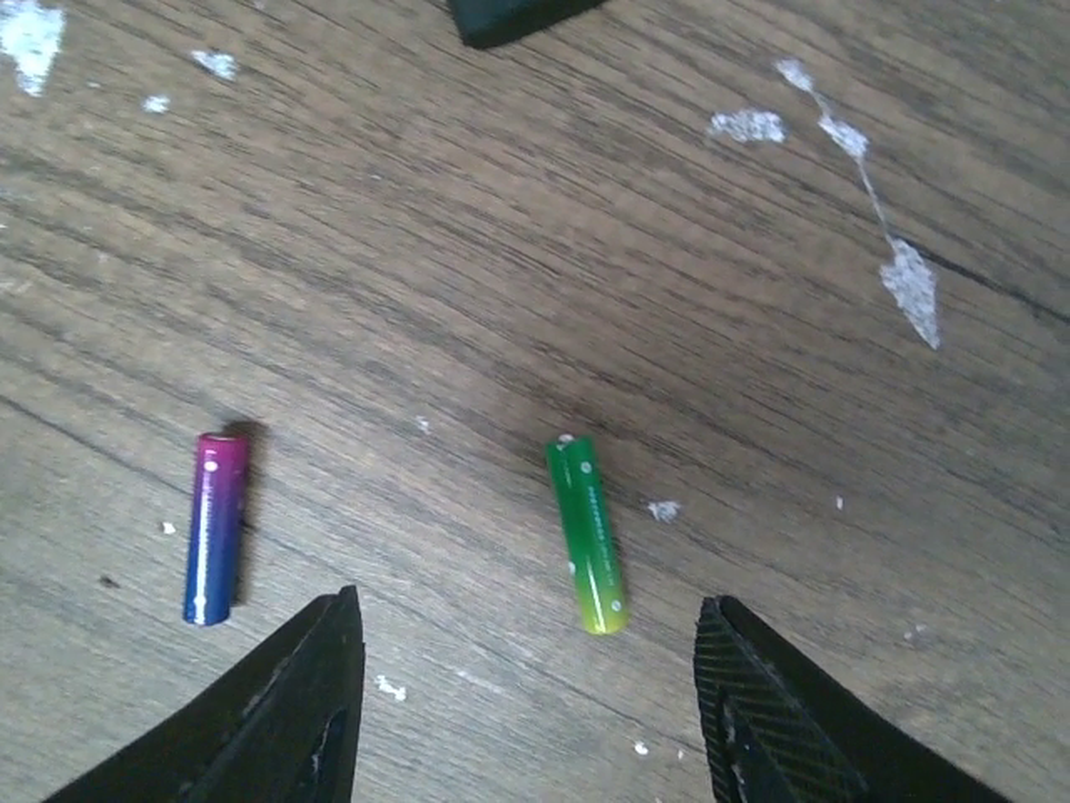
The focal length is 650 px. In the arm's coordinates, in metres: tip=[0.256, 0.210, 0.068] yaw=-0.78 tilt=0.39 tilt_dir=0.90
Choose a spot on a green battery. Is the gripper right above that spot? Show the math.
Green battery: pixel (570, 455)
Spot straight below the gripper: (552, 539)
Gap right in the image ≈ 0.004 m
Gap up in the image ≈ 0.020 m
Image right, in the arm's axes = (cos(yaw), sin(yaw)) = (cos(-0.78), sin(-0.78)) = (0.711, -0.703)
Image up, in the arm's axes = (-sin(yaw), cos(yaw)) = (0.703, 0.711)
Move = gap right * image right + gap up * image up = 0.004 * (0.711, -0.703) + 0.020 * (0.703, 0.711) = (0.017, 0.011) m
Goal = tip + move = (0.256, 0.210) + (0.017, 0.011) = (0.273, 0.221) m
Distance to move = sqrt(0.017^2 + 0.011^2) = 0.02025 m
Lined up (within 0.02 m)? 0.02025 >= 0.02, so no
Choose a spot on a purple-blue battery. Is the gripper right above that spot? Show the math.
Purple-blue battery: pixel (221, 469)
Spot straight below the gripper: (552, 539)
Gap right in the image ≈ -0.073 m
Gap up in the image ≈ 0.017 m
Image right, in the arm's axes = (cos(yaw), sin(yaw)) = (cos(-0.78), sin(-0.78)) = (0.711, -0.703)
Image up, in the arm's axes = (-sin(yaw), cos(yaw)) = (0.703, 0.711)
Move = gap right * image right + gap up * image up = -0.073 * (0.711, -0.703) + 0.017 * (0.703, 0.711) = (-0.040, 0.063) m
Goal = tip + move = (0.256, 0.210) + (-0.040, 0.063) = (0.216, 0.273) m
Distance to move = sqrt((-0.040)^2 + 0.063^2) = 0.075 m
Lined up (within 0.02 m)? 0.075 >= 0.02, so no
